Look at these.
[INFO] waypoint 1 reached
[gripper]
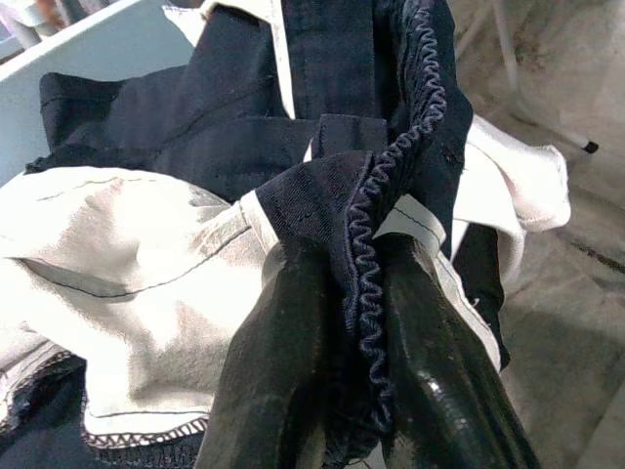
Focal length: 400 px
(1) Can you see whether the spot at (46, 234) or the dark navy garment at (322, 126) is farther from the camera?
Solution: dark navy garment at (322, 126)
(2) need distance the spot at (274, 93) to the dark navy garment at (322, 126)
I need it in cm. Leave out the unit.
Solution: 3.2
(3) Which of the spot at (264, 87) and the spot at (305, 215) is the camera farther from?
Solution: spot at (264, 87)
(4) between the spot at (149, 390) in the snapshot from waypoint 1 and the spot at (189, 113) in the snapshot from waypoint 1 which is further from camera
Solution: spot at (189, 113) in the snapshot from waypoint 1
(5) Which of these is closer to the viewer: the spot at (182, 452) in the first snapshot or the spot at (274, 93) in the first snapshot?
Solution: spot at (182, 452) in the first snapshot
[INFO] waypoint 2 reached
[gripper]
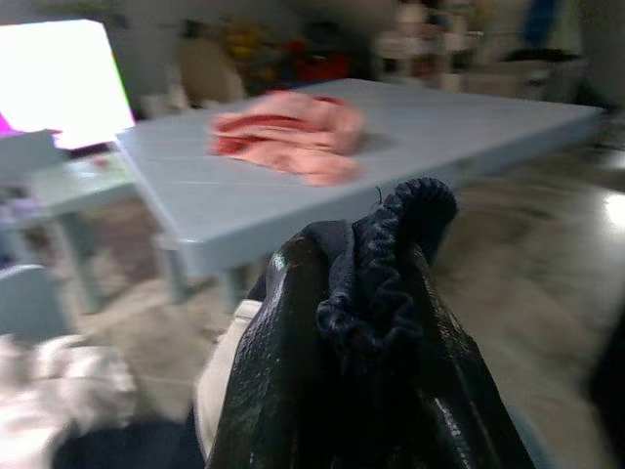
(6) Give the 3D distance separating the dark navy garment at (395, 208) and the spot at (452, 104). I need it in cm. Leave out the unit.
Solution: 88.9
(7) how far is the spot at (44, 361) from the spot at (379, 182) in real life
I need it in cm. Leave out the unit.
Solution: 41.3
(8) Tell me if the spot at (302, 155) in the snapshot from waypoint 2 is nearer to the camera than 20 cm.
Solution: no
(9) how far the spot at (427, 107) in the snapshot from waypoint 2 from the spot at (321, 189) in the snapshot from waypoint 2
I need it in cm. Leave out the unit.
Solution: 50.4
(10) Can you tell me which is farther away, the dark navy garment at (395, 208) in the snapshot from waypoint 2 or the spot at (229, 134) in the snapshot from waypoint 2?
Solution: spot at (229, 134) in the snapshot from waypoint 2
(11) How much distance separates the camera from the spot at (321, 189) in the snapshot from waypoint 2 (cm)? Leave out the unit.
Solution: 47.6
